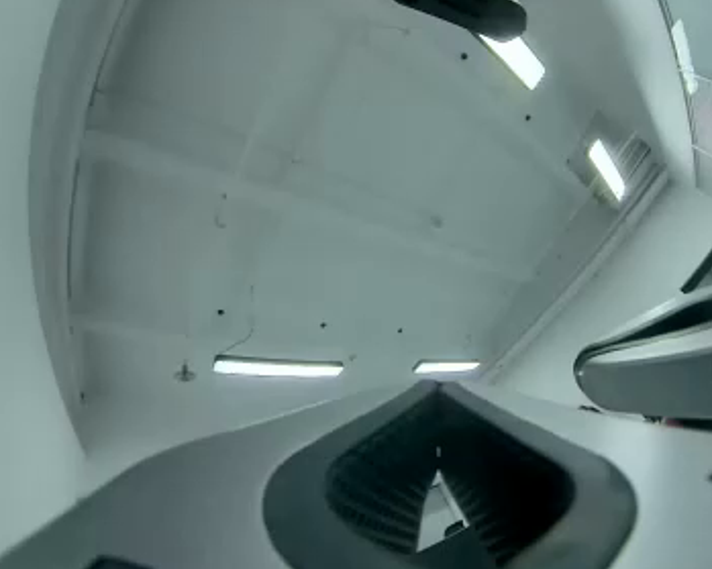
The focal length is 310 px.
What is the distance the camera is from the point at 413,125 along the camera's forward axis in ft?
7.68

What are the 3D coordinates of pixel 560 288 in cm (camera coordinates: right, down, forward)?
(284.0, 13.3, 375.9)

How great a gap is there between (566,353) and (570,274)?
3.744 feet

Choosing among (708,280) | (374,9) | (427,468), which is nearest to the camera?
(427,468)

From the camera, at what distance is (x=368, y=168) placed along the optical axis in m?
2.50

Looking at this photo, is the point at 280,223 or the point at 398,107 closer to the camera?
the point at 398,107

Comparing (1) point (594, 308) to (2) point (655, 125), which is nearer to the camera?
(2) point (655, 125)

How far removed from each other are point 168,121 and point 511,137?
299.4 centimetres

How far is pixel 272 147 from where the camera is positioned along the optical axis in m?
2.19

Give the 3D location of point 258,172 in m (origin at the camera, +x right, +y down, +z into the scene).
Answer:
(-0.772, -0.832, 2.283)

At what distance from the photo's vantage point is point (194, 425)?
3.52m

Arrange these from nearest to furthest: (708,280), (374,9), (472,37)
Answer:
(374,9), (472,37), (708,280)

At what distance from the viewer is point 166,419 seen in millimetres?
3306

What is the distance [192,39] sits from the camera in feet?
5.22

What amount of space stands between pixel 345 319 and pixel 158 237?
2.00 metres

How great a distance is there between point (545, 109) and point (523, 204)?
1.16 meters

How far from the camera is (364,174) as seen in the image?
2527mm

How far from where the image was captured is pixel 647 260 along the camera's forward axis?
9.526ft

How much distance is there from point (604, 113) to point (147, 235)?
4.88 metres

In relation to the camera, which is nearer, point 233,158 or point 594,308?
point 233,158

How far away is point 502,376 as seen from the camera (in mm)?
4423

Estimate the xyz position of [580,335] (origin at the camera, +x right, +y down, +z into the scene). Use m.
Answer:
(3.024, 0.810, 3.563)

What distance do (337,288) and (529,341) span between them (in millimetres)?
3022
